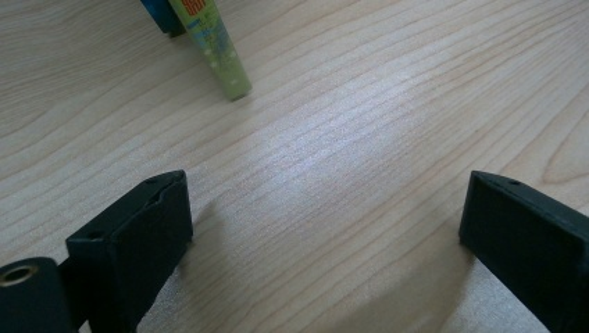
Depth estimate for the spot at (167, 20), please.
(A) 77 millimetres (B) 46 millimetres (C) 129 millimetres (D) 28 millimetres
(C) 129 millimetres
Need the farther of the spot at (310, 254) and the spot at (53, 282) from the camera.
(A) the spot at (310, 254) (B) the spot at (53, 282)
(A) the spot at (310, 254)
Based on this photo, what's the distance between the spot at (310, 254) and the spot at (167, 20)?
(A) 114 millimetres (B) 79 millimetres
(A) 114 millimetres
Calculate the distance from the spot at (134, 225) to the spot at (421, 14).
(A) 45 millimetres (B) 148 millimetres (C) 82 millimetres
(B) 148 millimetres
